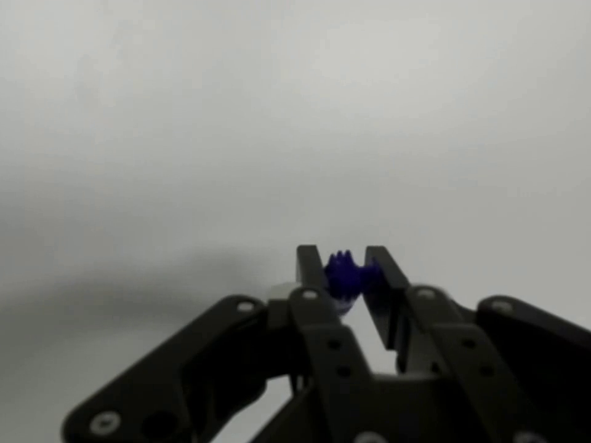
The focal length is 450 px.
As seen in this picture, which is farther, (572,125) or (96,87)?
(572,125)

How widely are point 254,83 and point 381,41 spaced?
84 mm

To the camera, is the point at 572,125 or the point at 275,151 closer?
the point at 275,151

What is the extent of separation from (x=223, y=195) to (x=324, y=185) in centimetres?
6.1

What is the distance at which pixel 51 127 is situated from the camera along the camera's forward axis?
176 millimetres

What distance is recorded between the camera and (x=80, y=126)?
18.2 centimetres

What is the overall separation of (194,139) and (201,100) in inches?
0.71

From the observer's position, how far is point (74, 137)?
0.181m

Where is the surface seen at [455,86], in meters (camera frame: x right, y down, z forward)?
(0.101, -0.086, 0.295)

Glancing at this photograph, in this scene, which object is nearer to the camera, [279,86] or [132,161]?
[132,161]

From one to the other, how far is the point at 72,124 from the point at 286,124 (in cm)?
10.3

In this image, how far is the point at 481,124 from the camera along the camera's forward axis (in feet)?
1.036

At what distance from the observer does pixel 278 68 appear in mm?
226

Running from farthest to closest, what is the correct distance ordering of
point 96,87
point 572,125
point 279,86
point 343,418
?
1. point 572,125
2. point 279,86
3. point 96,87
4. point 343,418

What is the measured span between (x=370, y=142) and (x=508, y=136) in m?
0.127

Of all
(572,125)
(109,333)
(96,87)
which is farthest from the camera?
(572,125)

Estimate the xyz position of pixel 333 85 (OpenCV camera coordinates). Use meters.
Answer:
(0.020, -0.073, 0.246)

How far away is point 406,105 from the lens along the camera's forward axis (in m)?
0.276

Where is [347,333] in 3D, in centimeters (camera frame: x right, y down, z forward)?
(1.2, 2.6, 10.3)

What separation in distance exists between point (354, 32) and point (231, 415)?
0.678ft

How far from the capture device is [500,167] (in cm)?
33.4

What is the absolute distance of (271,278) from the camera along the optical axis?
24.6 cm

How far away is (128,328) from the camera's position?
20.8cm
